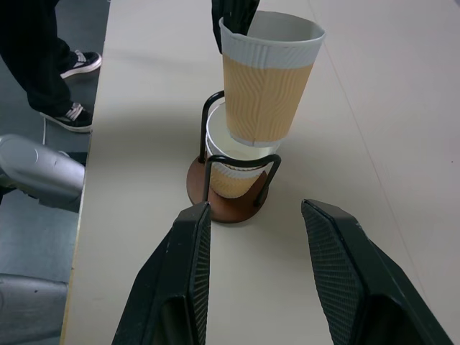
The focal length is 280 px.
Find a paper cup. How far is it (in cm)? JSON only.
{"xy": [269, 61], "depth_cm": 17.6}
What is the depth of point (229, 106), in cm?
22.6
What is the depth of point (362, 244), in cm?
6.9
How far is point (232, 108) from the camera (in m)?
0.224
